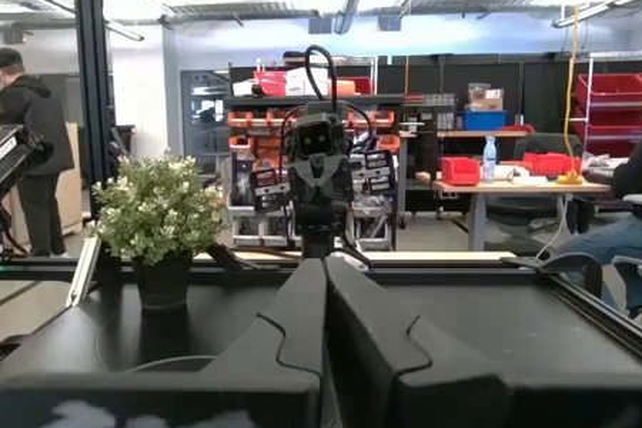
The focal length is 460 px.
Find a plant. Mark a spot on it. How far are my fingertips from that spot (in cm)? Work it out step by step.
Where the fingertips would meet: at (320, 275), depth ≈ 10.9 cm
Plant: at (161, 211), depth ≈ 57.0 cm
Ahead = object depth − fingertip depth = 57.0 − 10.9 = 46.1 cm
Right of the fingertips ≈ -15.0 cm
Down from the fingertips ≈ 0.0 cm
Straight-line distance = √(ahead² + right² + down²) = √(46.1² + (-15.0)² + 0.0²) = 48.5 cm
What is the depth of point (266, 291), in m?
0.695
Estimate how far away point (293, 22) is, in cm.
478.2
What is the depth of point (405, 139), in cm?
244.8
